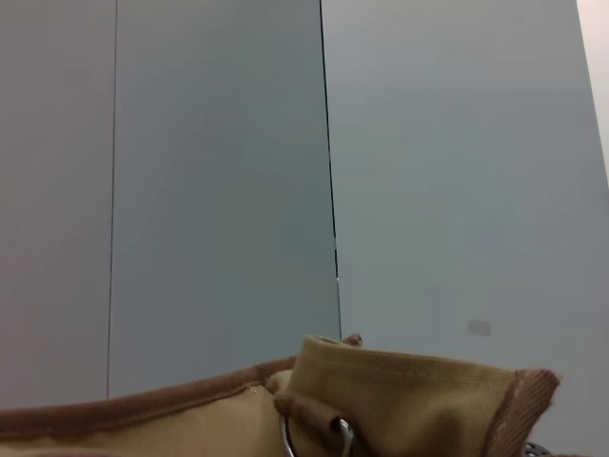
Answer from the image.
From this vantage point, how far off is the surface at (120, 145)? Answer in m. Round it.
It's roughly 0.56 m from the lens.
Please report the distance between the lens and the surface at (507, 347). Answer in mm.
Depth: 762 mm.
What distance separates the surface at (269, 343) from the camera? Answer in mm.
Its depth is about 707 mm.
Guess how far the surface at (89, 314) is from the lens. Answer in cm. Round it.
52 cm, roughly.
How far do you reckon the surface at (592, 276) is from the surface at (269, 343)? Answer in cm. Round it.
Looks like 41 cm.
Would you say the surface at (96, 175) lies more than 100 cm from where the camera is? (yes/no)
no
